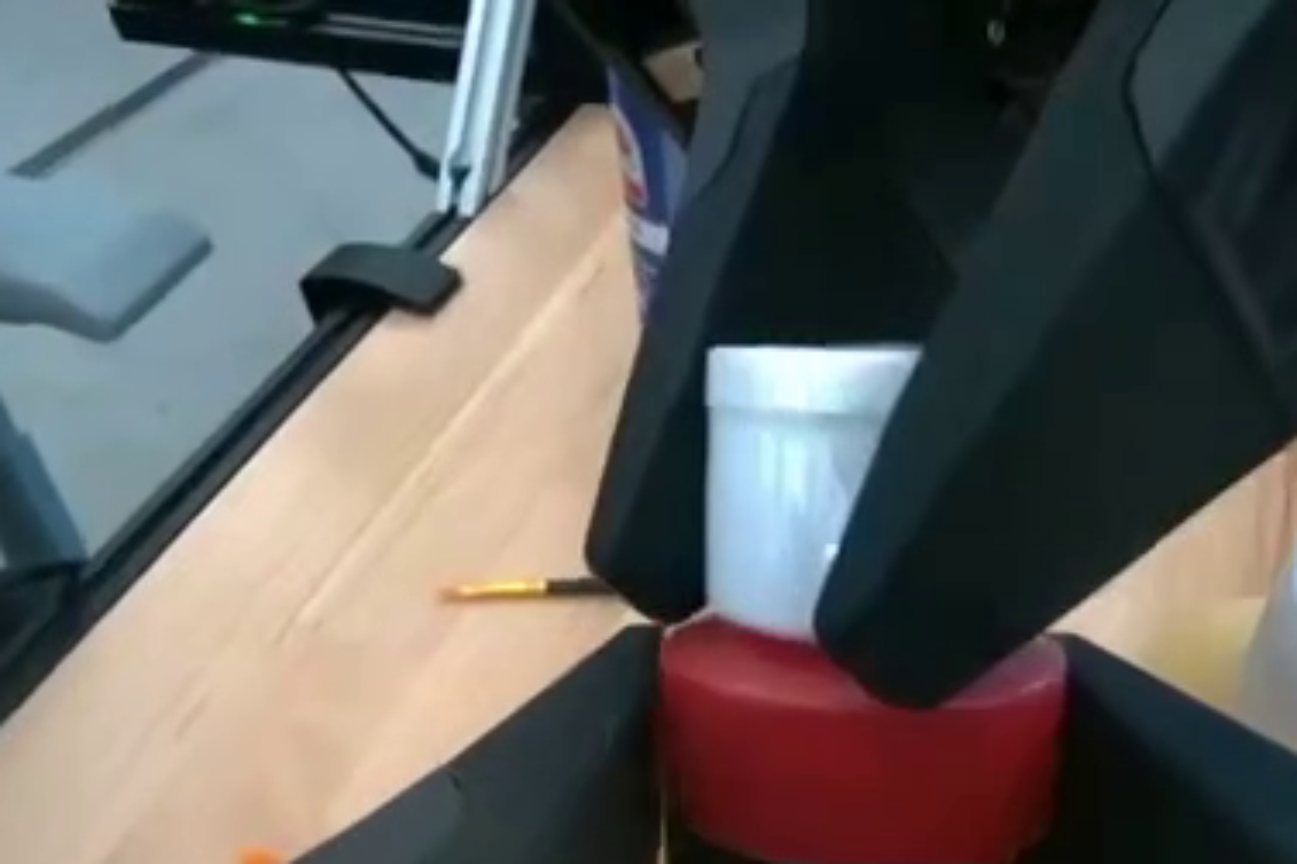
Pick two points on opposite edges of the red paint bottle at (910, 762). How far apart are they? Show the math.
Physical size ≈ 3.2 cm
Edges: (662, 762), (1054, 762)
Size in the image = 1054 - 662 = 392 px
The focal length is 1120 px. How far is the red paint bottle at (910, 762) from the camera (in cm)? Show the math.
Depth = focal length * physical size / size in the image = 1120 * 3.2 / 392 = 9.1 cm
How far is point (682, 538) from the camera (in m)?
0.10
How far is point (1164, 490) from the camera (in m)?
0.08
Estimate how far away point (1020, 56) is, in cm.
12.7
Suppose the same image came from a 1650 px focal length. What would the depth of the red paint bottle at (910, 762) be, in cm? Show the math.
Depth = focal length * physical size / size in the image = 1650 * 3.2 / 392 = 13.5 cm
